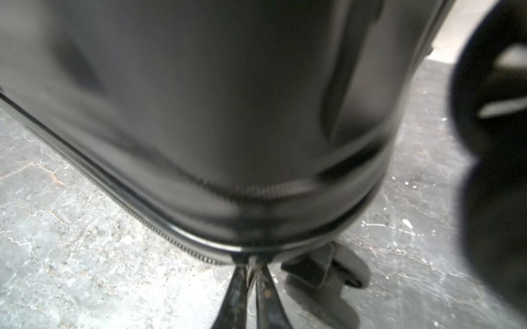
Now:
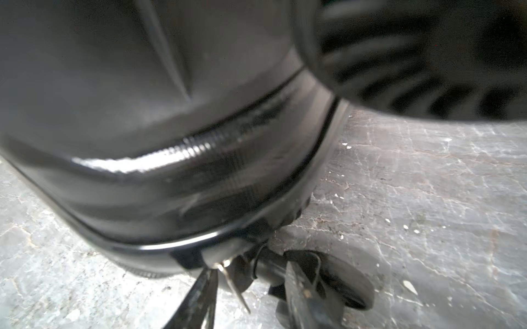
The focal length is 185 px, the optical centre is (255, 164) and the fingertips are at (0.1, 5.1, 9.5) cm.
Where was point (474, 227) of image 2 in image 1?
[455, 186]
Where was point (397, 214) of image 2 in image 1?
[401, 173]
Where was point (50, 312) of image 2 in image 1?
[101, 237]
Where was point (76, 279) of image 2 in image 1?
[119, 212]
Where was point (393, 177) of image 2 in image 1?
[399, 145]
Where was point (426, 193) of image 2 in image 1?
[424, 160]
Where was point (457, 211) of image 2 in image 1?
[444, 174]
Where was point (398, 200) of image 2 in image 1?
[401, 164]
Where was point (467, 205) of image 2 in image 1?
[452, 170]
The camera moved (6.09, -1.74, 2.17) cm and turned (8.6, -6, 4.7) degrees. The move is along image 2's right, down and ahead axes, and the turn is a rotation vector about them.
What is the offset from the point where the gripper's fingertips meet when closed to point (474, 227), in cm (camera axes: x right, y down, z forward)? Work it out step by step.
In image 1: (455, 186)
Lens distortion: small
Corrected for the turn = (455, 186) rotated by (-8.6, 6, -4.7) degrees = (511, 200)
Disparity in x = 511 - 474 = 37 px
Pixels from centre = 511 - 255 = 256 px
Depth = (focal length * move right - pixels from centre * move ahead) / disparity = (185 * 6.09 - 256 * 2.17) / 37 = (1126.65 - 555.52) / 37 = 571.13 / 37 = 15.4 cm
Right of the camera: about 18.4 cm
Down from the camera: about 4.9 cm
From the fingertips = (right, down, depth) - fingertips = (18.4, 4.9, 15.4) - (0.1, 5.1, 9.5) = (18.3, -0.2, 5.9) cm
Between the fingers? no
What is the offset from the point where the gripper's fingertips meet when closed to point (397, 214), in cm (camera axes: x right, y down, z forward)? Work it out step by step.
In image 1: (401, 173)
Lens distortion: small
Corrected for the turn = (401, 173) rotated by (-8.6, 6, -4.7) degrees = (439, 189)
Disparity in x = 439 - 397 = 42 px
Pixels from centre = 439 - 255 = 184 px
Depth = (focal length * move right - pixels from centre * move ahead) / disparity = (185 * 6.09 - 184 * 2.17) / 42 = (1126.65 - 399.28) / 42 = 727.37 / 42 = 17.3 cm
Right of the camera: about 13.3 cm
Down from the camera: about 4.4 cm
From the fingertips = (right, down, depth) - fingertips = (13.3, 4.4, 17.3) - (0.1, 5.1, 9.5) = (13.2, -0.7, 7.8) cm
Between the fingers? no
